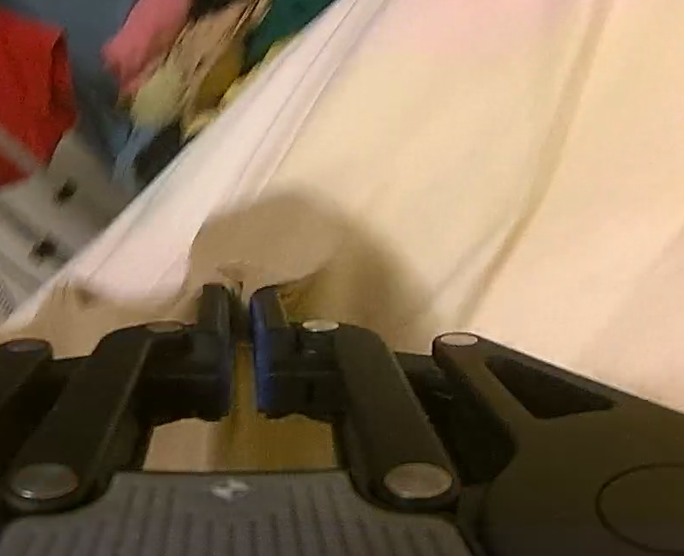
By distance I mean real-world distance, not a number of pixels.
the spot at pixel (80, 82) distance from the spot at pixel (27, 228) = 36.8 cm
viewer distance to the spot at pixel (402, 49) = 35.5 cm
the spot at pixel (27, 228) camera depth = 108.0 cm
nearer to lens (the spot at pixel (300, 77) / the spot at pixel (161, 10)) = the spot at pixel (300, 77)
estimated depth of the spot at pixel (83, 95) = 125.5 cm
